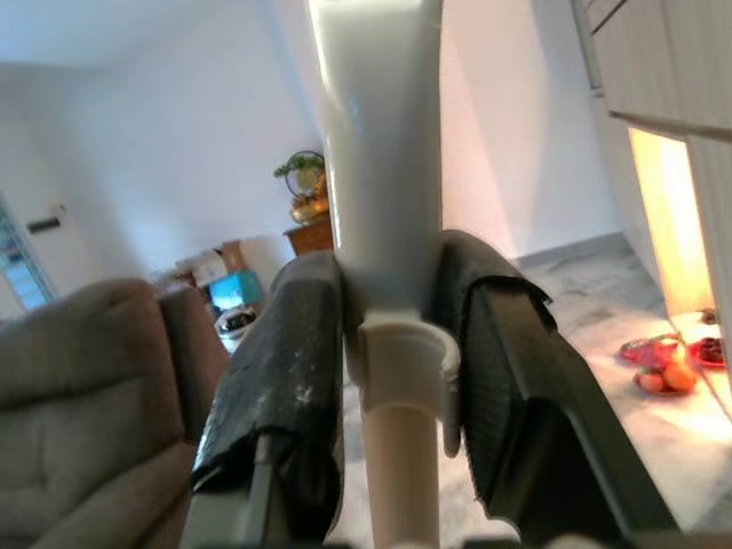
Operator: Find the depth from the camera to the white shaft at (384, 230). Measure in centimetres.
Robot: 8.1
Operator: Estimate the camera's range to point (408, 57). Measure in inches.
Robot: 2.8
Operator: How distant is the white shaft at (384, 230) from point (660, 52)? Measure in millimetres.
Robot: 1278
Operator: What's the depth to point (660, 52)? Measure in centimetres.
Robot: 105.9
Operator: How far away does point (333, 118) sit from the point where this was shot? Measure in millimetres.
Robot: 76
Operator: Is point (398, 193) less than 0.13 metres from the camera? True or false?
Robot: True
